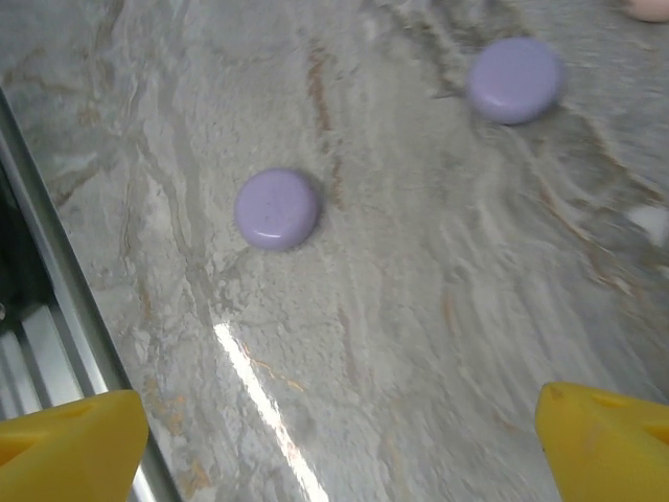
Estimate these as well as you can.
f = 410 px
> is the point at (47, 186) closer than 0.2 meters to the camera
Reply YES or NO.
NO
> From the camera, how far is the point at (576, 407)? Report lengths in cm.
7.9 centimeters
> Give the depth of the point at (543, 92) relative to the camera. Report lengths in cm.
21.6 centimeters
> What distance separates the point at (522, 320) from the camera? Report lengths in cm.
20.9 centimeters
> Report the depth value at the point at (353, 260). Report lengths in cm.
23.6 centimeters
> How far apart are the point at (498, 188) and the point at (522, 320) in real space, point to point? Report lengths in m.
0.073 meters
